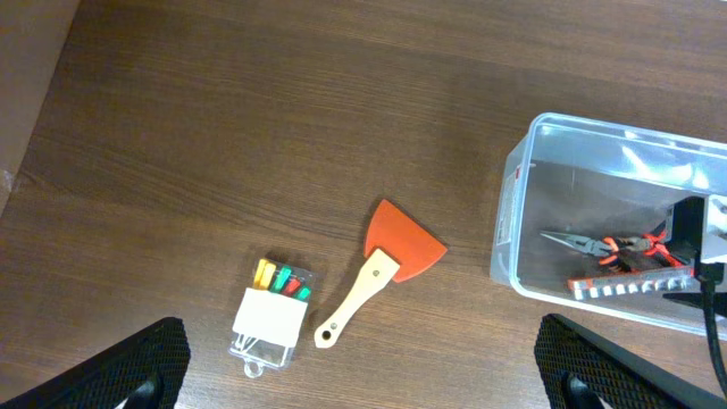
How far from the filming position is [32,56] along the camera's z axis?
1.525 feet

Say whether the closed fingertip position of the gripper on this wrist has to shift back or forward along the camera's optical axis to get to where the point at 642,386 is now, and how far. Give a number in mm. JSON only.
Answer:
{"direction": "back", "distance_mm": 34}

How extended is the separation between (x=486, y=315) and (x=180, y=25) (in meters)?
0.56

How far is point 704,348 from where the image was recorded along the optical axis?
0.42 meters

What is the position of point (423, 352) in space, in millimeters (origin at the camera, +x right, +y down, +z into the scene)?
(67, 169, 421)

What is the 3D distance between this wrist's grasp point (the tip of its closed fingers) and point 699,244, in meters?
0.30

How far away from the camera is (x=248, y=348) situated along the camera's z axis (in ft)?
1.33

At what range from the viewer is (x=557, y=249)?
1.450ft

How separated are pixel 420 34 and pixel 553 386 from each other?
19.58 inches

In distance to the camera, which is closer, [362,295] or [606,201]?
[362,295]

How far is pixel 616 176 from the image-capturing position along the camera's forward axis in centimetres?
45.6

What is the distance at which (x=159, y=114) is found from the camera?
0.48 metres

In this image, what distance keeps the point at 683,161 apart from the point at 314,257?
421 millimetres

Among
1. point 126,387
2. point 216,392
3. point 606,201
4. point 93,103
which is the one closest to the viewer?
point 126,387

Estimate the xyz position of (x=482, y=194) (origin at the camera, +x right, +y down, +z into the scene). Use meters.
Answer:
(0.146, -0.013, 0.456)

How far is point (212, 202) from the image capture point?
458 millimetres

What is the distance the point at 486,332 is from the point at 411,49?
0.37 metres

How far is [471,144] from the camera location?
468 mm

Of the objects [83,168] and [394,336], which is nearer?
[394,336]

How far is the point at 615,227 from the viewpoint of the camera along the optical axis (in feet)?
1.46

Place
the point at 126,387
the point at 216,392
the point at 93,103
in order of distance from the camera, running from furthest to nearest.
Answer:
the point at 93,103, the point at 216,392, the point at 126,387

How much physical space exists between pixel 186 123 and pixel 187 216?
124 mm

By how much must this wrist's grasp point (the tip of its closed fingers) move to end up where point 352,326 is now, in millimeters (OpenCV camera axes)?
(-13, 107, 332)

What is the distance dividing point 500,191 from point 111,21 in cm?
57.8

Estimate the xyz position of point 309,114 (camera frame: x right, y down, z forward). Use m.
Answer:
(-0.071, -0.118, 0.480)

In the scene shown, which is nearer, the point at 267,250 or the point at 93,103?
the point at 267,250

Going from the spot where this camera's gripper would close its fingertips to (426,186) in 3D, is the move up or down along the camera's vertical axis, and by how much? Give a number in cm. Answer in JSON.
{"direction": "up", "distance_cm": 5.6}
